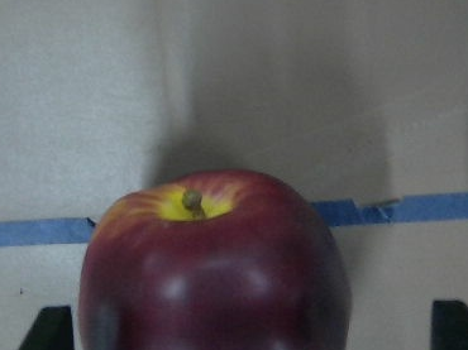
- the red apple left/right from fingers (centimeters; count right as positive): -1
